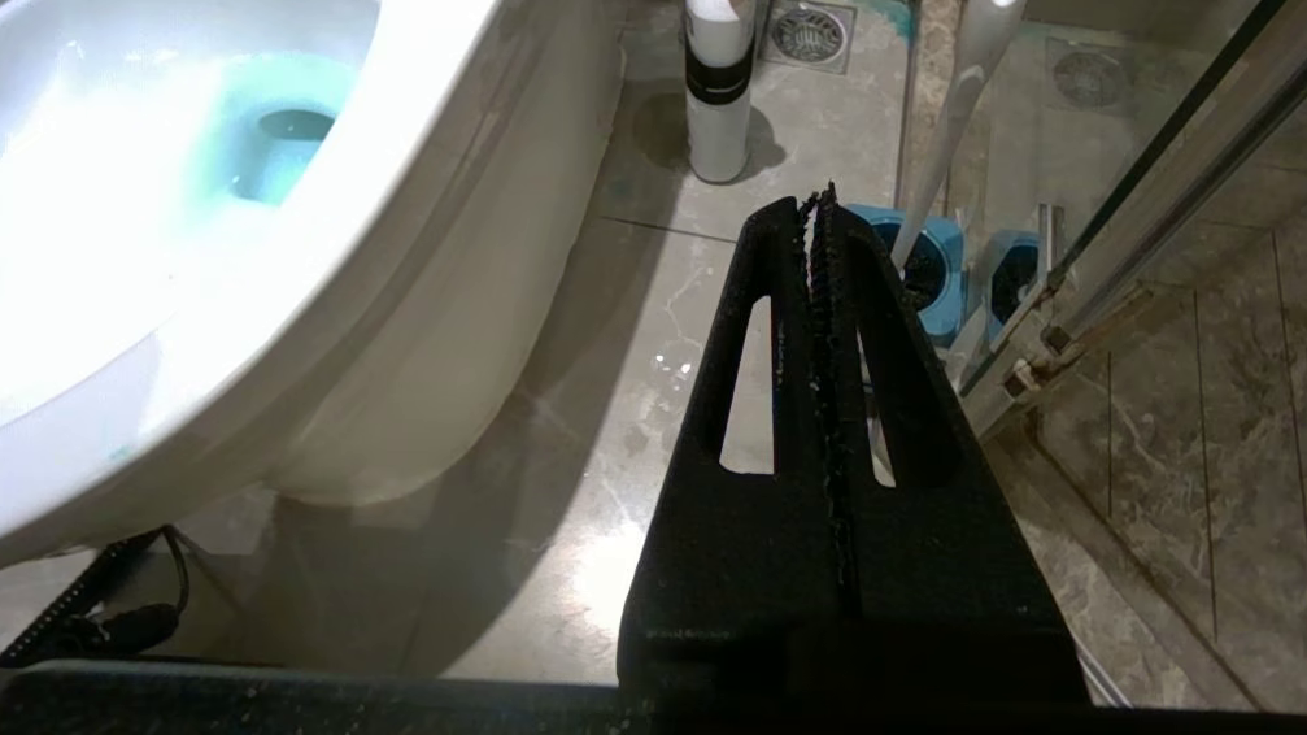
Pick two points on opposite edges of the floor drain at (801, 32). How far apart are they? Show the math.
Actual span ≈ 8.3 cm
Opposite edges: (773, 23), (841, 46)
Apparent span = √((841 - 773)² + (46 - 23)²) = 72 px
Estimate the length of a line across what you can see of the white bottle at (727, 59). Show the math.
Actual span ≈ 5.7 cm
Opposite edges: (686, 56), (752, 61)
Apparent span = √((752 - 686)² + (61 - 56)²) = 66 px
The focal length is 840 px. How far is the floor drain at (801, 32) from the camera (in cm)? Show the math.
Distance from the camera = focal length × actual span / apparent span = 840 × 8.3 / 72 = 96.8 cm
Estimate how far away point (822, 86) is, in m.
0.93
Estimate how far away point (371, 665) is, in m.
0.64
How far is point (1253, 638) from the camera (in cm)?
65.5
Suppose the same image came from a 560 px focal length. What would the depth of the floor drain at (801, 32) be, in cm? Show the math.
Distance from the camera = focal length × actual span / apparent span = 560 × 8.3 / 72 = 64.6 cm
